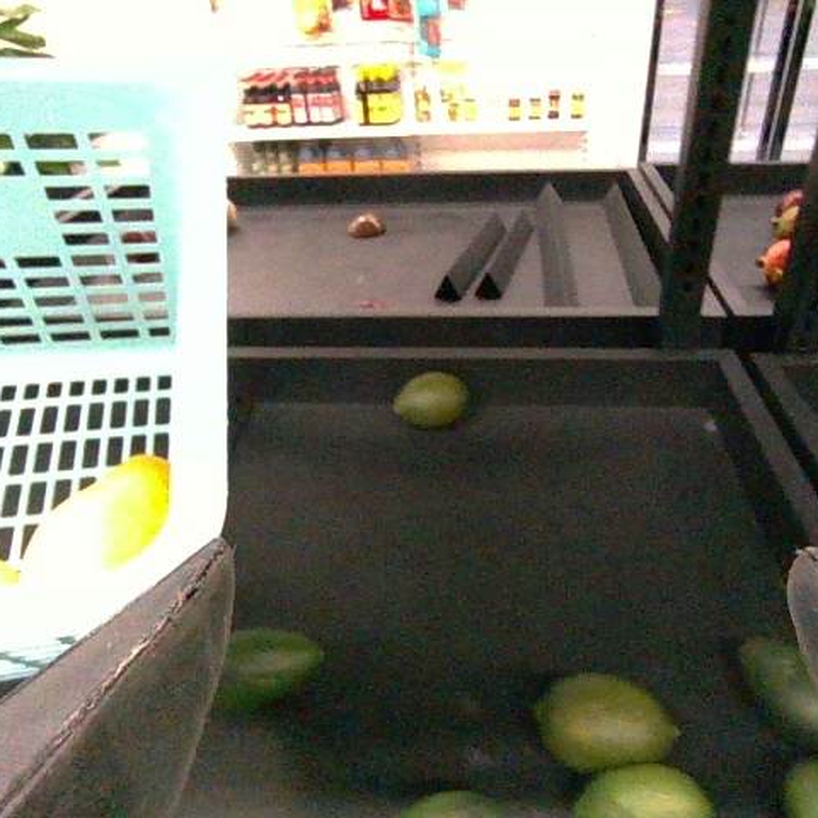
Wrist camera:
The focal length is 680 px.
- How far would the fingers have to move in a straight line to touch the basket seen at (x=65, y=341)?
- 0.431 meters.
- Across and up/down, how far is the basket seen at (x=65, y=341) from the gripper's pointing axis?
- Left: 0.262 meters / down: 0.107 meters.
